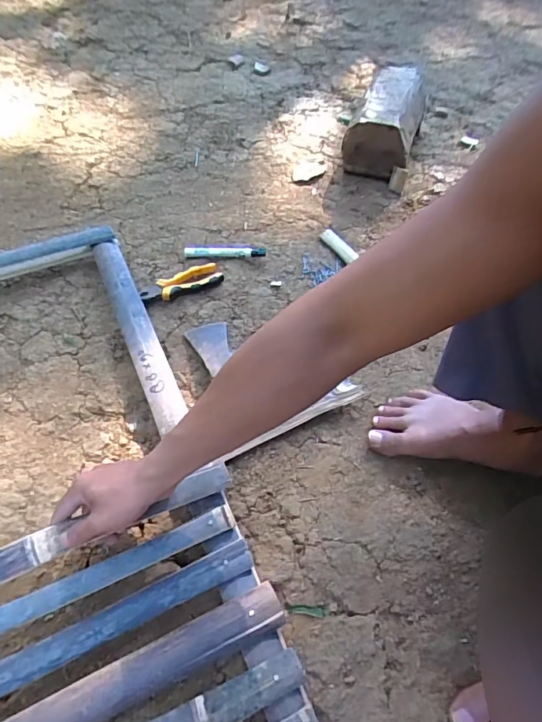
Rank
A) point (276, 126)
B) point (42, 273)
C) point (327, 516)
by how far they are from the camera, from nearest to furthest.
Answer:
point (327, 516) → point (42, 273) → point (276, 126)

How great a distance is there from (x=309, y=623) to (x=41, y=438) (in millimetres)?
417

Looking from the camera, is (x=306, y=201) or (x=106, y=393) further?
(x=306, y=201)

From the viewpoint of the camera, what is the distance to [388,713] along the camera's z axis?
0.48 metres

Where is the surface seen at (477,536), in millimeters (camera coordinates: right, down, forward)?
(250, 213, 570)

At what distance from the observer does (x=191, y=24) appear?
145.1 centimetres

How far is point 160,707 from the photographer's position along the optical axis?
466 millimetres

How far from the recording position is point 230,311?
76.5cm

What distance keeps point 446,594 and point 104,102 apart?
1.24 metres

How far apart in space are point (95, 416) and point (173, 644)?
0.32 metres

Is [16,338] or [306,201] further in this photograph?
[306,201]

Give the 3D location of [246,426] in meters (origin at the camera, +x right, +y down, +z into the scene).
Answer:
(-0.023, 0.061, 0.440)

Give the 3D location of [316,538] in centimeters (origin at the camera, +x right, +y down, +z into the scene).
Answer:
(5.4, 21.1, 55.8)

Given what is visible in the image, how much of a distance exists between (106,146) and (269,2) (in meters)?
0.95

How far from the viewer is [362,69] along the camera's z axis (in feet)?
4.23

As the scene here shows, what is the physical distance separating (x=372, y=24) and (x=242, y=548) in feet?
5.26

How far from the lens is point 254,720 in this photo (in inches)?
18.09

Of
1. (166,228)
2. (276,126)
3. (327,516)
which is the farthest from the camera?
(276,126)

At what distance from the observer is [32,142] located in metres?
1.04

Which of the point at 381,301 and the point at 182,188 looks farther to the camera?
the point at 182,188

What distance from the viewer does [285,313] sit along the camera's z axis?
38.9 centimetres

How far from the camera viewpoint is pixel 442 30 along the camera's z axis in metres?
1.50

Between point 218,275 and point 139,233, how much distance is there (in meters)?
0.20
